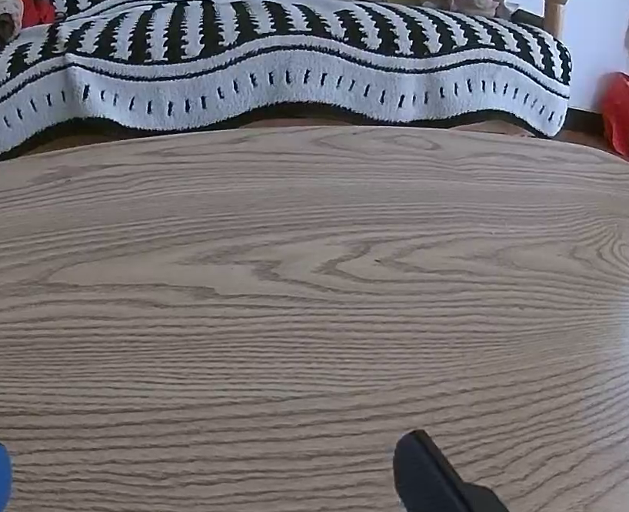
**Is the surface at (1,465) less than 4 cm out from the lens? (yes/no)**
no

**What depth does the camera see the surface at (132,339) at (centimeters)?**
I'd estimate 21.6 cm.

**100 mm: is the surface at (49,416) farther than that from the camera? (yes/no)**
yes

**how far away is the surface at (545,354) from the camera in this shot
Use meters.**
It's roughly 0.228 m from the lens.

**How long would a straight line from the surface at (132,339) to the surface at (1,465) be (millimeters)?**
They're about 135 mm apart.

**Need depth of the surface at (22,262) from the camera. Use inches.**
I'd say 10.2 in.

